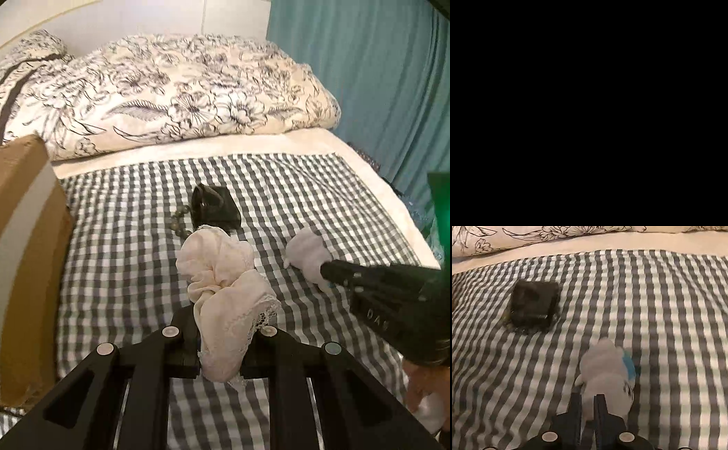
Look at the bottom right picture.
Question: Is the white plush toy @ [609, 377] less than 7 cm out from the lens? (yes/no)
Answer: No.

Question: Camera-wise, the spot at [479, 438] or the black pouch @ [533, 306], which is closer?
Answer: The spot at [479, 438] is nearer.

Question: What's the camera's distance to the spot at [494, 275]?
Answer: Approximately 34.4 cm.

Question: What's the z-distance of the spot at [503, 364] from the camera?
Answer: It's about 21.1 cm away.

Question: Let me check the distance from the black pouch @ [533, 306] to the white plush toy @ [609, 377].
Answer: Just about 12.8 cm.

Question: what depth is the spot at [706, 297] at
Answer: 21.8 cm, roughly.

